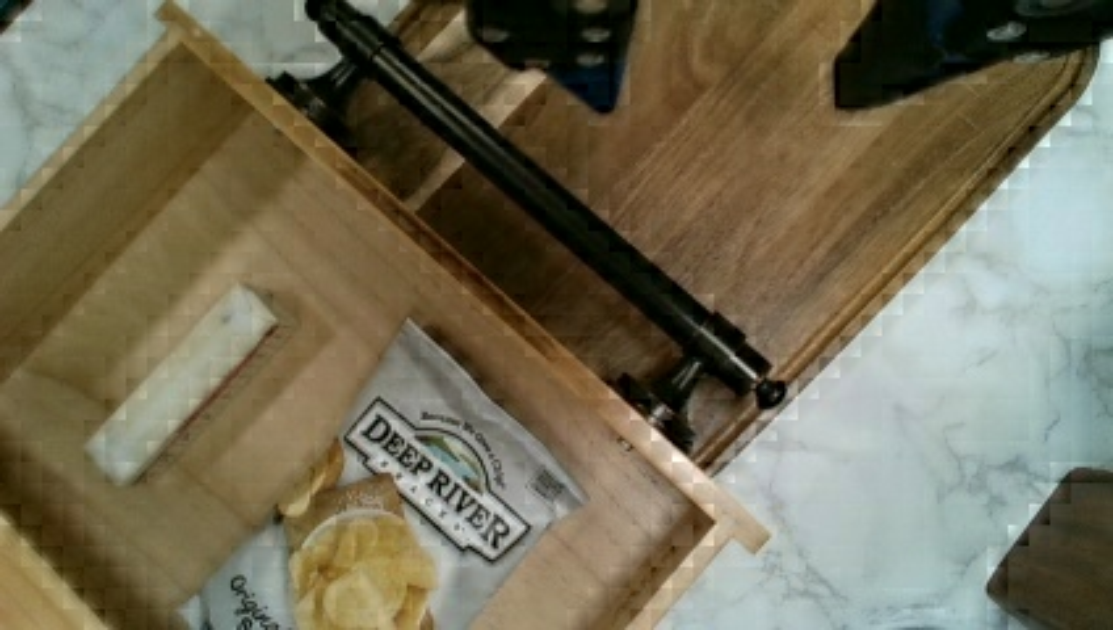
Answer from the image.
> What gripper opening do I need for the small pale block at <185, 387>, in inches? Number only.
1.1
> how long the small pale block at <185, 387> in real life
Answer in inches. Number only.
4.5
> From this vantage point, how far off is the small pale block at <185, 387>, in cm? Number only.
41.5
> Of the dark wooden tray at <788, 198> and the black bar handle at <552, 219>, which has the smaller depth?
black bar handle
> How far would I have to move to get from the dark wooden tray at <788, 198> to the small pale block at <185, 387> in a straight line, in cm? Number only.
33.6
